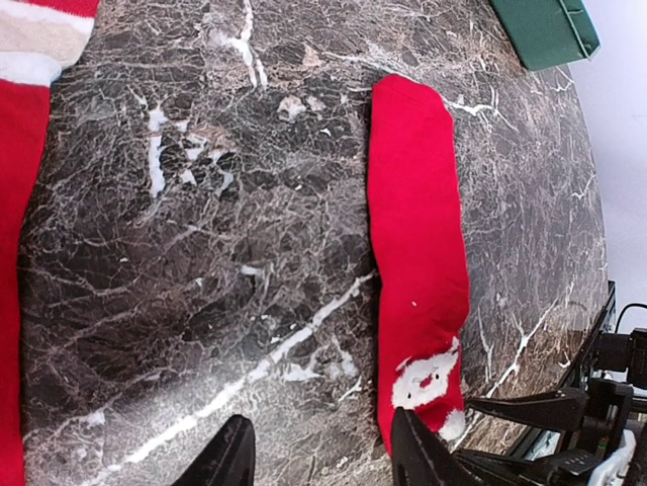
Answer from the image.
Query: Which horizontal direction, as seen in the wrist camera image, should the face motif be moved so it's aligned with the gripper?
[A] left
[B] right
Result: [A] left
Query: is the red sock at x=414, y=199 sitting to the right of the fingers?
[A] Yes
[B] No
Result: [A] Yes
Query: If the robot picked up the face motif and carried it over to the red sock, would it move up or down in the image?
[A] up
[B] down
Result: [A] up
